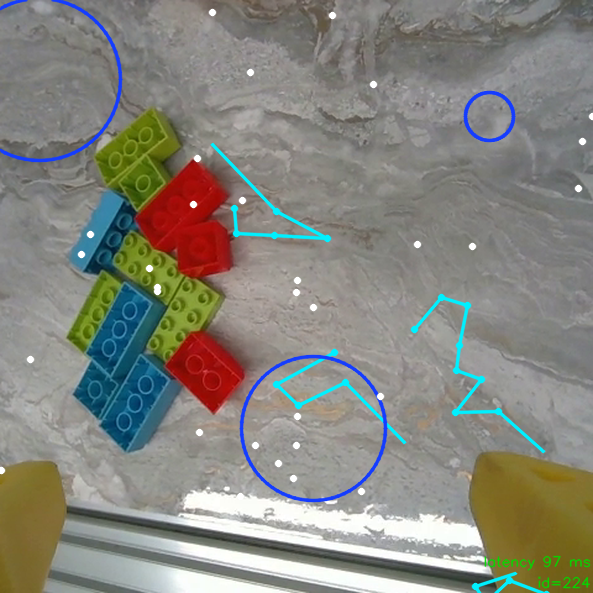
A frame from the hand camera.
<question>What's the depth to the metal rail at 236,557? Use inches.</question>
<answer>roughly 12.6 in</answer>
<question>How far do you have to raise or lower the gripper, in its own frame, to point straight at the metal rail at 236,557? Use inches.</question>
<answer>down by 8.8 in</answer>
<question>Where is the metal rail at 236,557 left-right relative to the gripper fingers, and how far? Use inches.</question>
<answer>left by 0.7 in</answer>
